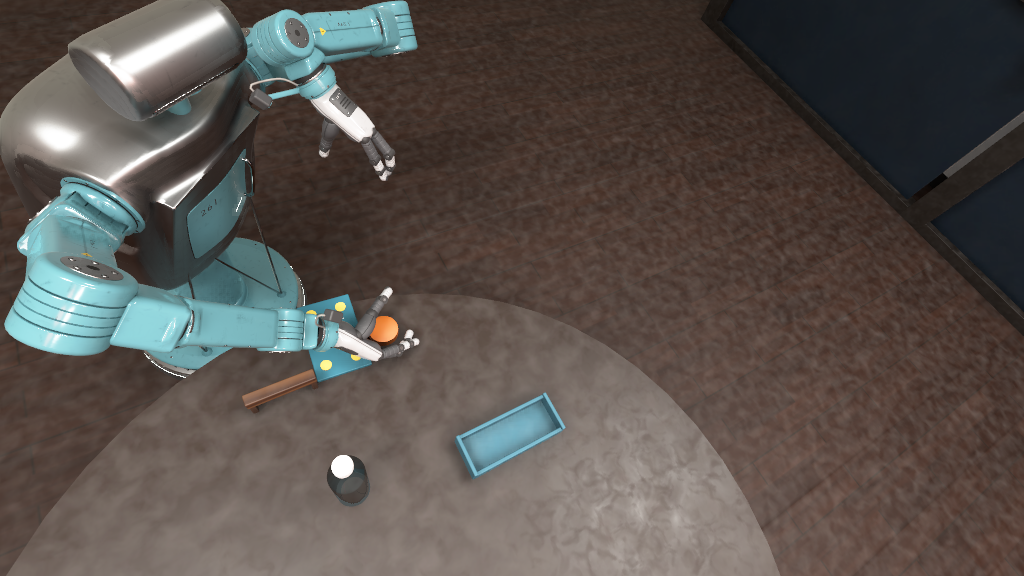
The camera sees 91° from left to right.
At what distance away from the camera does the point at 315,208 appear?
2.029 m

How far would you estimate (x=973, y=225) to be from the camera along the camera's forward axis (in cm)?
249.8

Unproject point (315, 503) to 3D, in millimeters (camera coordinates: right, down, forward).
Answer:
(-321, 352, 817)

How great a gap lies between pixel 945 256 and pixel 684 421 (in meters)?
2.527

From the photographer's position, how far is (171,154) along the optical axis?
2.670 ft

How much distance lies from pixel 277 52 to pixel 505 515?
32.31 inches

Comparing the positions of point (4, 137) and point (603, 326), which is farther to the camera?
point (603, 326)

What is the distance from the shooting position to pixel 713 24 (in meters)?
3.314

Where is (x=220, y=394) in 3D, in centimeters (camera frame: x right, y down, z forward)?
(-50.9, 18.6, 87.4)

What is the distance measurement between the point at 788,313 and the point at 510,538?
187.8cm

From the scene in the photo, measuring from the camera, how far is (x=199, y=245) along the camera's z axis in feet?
3.454

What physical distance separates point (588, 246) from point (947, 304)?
6.014ft

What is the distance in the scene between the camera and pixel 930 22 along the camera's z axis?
238.0 centimetres

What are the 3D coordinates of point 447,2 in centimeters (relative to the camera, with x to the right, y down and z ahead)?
(-37.7, -166.8, 292.3)

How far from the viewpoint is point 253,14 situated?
8.357 feet

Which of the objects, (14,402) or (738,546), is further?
(14,402)

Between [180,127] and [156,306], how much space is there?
15.67 inches

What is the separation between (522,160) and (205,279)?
59.24 inches

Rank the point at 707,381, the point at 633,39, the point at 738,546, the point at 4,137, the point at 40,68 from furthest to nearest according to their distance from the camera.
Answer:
the point at 633,39 → the point at 40,68 → the point at 707,381 → the point at 738,546 → the point at 4,137

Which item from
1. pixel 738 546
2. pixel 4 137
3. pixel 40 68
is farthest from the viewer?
pixel 40 68

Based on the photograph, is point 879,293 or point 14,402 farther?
point 879,293

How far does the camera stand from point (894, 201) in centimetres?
273.2

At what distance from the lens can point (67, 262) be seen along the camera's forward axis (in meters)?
0.531
